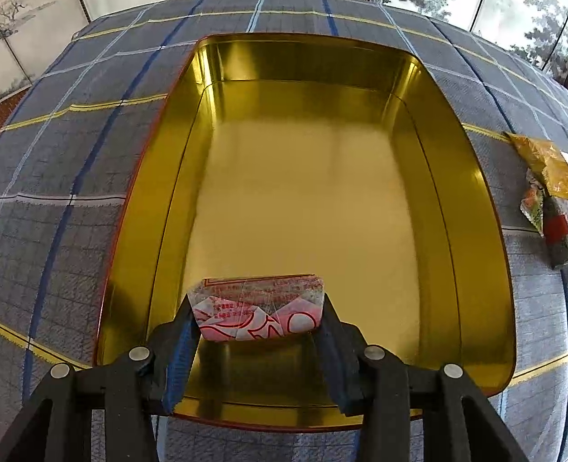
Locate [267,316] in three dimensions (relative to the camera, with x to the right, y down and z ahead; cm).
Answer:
(-0.6, 3.1, 9.8)

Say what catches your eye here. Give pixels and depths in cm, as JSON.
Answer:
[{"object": "small white-and-red snack packet", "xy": [258, 309], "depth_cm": 9.7}, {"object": "open gold tin", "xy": [479, 237], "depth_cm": 12.3}]

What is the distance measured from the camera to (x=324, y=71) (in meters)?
0.202

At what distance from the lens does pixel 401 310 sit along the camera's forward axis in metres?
0.140

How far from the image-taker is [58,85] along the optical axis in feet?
0.761

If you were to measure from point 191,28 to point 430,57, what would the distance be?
1.014ft

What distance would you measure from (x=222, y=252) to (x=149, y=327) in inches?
2.23

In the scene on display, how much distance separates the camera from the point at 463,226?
140 millimetres

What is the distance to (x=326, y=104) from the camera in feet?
0.674

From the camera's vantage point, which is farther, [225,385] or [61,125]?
[61,125]

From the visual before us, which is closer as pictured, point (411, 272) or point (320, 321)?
point (320, 321)

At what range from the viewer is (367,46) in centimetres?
17.7

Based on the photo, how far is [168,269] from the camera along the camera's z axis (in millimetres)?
140

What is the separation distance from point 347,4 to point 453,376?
19.68 inches

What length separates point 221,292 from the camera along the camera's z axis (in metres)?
0.097

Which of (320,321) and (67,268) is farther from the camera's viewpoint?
(67,268)

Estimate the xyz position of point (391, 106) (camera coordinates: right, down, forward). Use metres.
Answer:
(0.095, -0.106, 0.212)

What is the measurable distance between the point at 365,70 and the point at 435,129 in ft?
0.259
